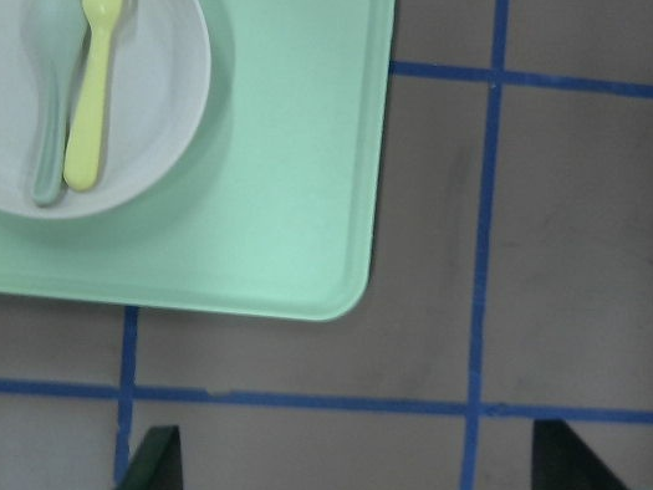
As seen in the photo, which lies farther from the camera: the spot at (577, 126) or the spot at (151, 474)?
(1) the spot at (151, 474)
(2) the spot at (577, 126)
2
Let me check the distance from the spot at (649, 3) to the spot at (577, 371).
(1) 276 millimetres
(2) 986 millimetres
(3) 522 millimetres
1
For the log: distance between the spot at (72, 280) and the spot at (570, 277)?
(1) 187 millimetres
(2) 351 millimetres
2
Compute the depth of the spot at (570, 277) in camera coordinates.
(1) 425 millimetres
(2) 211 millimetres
1
